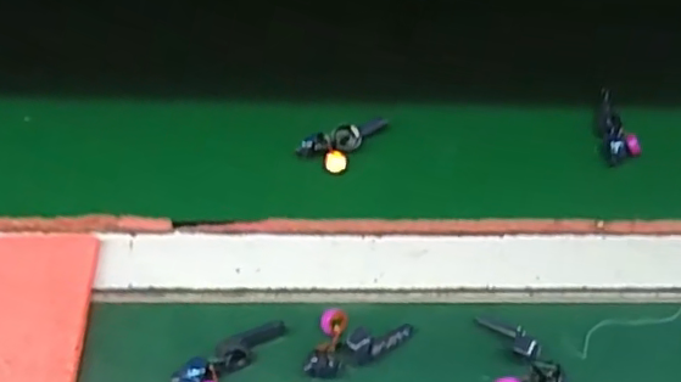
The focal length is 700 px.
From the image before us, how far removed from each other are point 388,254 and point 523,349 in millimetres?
85

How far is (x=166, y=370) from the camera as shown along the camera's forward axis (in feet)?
1.100

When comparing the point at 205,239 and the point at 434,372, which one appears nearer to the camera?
the point at 434,372

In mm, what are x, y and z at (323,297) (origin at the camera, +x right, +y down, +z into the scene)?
(-8, 55, 362)

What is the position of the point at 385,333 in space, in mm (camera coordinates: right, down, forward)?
(23, 70, 345)

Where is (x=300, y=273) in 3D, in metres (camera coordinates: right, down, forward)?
(-0.020, 0.043, 0.366)

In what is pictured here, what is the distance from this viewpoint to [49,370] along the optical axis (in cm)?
32.8

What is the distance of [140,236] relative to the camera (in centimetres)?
37.9

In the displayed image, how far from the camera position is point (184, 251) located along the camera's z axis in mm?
372

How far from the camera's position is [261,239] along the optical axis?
372 millimetres

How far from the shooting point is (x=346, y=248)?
372 mm

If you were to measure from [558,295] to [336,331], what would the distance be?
117 mm

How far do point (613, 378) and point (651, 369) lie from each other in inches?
0.83

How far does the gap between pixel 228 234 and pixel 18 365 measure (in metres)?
0.114

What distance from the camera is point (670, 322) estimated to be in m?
0.348

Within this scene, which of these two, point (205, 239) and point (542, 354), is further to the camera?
point (205, 239)

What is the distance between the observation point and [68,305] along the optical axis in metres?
0.347

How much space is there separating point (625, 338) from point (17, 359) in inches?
11.40

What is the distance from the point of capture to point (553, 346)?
338 mm

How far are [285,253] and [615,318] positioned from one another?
0.173 meters
